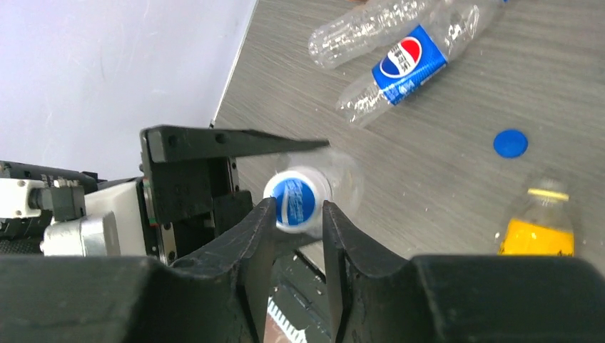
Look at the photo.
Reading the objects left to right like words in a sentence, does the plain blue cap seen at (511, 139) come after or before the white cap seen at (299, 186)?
after
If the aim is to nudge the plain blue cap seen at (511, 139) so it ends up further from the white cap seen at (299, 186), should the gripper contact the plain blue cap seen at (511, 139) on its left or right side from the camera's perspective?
left
